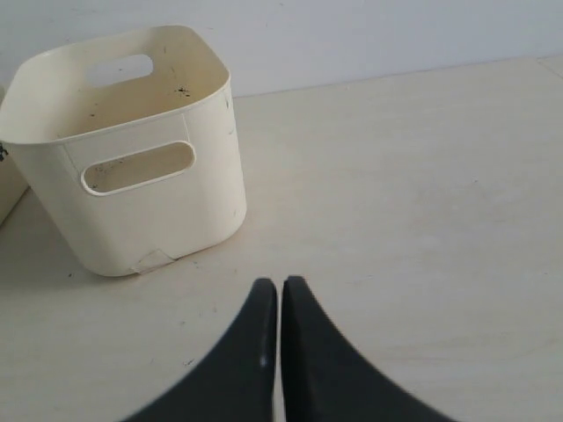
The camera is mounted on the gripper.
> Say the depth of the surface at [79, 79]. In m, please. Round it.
0.50
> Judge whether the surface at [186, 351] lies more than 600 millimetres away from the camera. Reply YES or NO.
NO
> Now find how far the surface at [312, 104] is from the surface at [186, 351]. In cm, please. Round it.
40
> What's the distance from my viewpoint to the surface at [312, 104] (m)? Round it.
0.61
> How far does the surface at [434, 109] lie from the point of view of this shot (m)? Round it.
0.55
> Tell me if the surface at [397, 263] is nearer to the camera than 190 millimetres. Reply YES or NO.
NO
